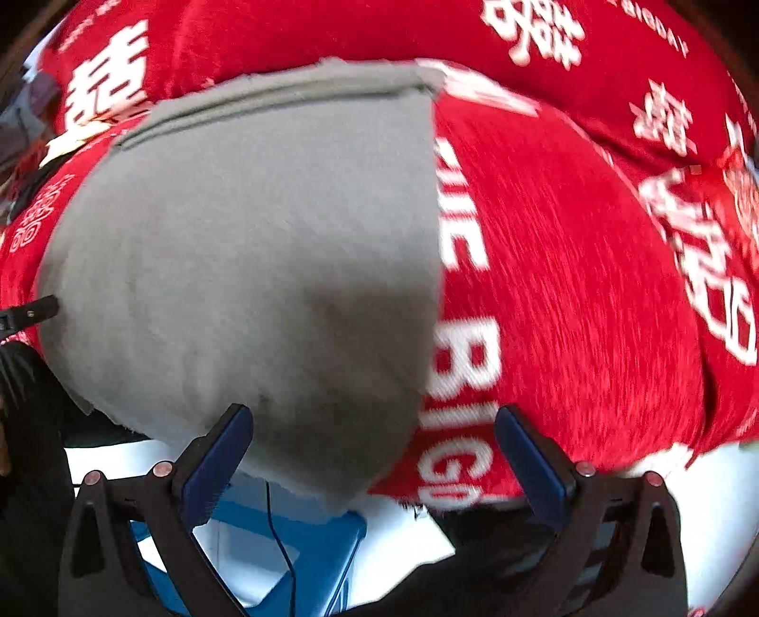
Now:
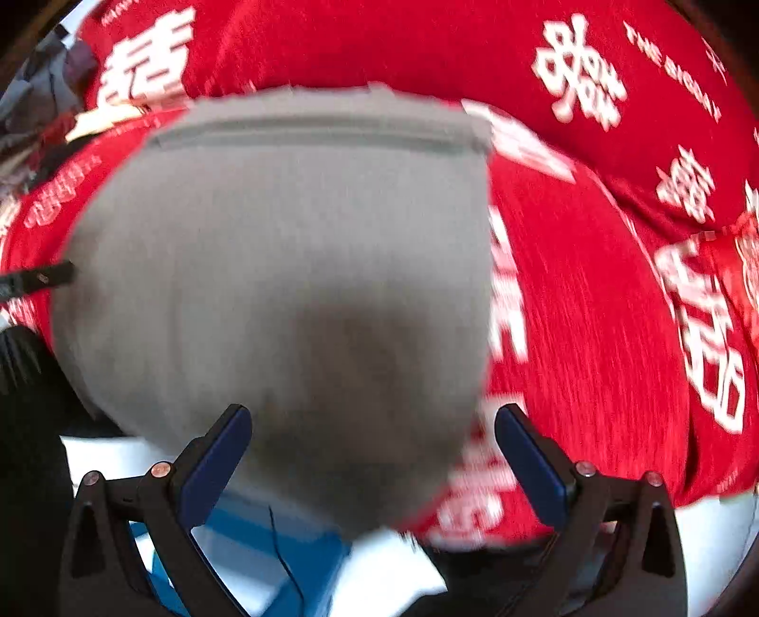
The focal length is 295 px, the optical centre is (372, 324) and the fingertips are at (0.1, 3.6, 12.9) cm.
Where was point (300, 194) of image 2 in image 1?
[254, 165]
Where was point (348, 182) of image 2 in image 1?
[297, 143]
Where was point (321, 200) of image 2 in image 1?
[273, 167]
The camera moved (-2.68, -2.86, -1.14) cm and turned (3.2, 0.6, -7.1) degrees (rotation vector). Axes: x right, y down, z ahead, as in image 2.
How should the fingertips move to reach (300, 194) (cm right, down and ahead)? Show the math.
Match in image 1: (254, 165)
Lens distortion: too large to triangulate
Depth by eye ≈ 18.1 cm
Right of the camera ≈ -4.8 cm
Down from the camera ≈ -8.7 cm
Offset = (right, down, depth) - fingertips = (-4.8, -8.7, 18.1) - (0.1, 3.6, 12.9) = (-4.9, -12.3, 5.2) cm
Would the fingertips close on that exact spot? no
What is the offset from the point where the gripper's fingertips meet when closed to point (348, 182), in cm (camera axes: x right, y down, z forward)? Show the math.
Match in image 1: (297, 143)
Lens distortion: too large to triangulate
Depth by eye ≈ 18.8 cm
Right of the camera ≈ -1.6 cm
Down from the camera ≈ -9.9 cm
Offset = (right, down, depth) - fingertips = (-1.6, -9.9, 18.8) - (0.1, 3.6, 12.9) = (-1.7, -13.5, 5.9) cm
Would the fingertips close on that exact spot? no
